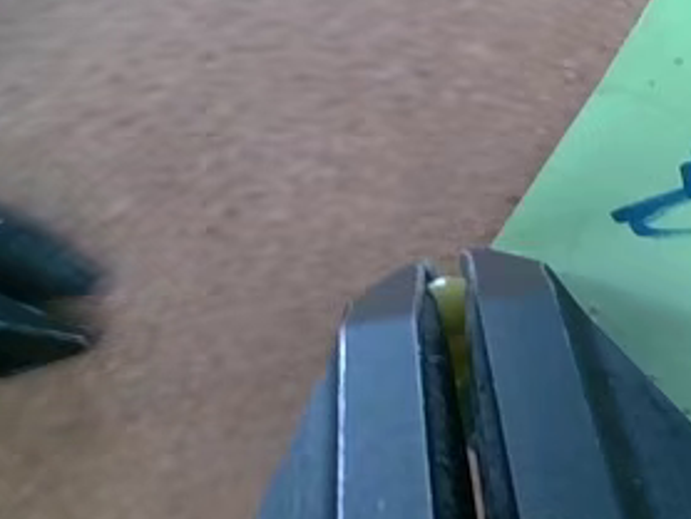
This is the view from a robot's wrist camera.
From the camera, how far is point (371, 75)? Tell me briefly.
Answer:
Point (371, 75) appears at a camera distance of 0.254m.
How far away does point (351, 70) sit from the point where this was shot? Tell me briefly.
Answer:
Point (351, 70) is at a depth of 0.256m.
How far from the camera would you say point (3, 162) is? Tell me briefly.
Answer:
From the lens, point (3, 162) is about 0.248m away.
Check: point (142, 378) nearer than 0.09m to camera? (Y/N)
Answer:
N.
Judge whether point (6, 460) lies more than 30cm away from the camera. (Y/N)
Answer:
N.
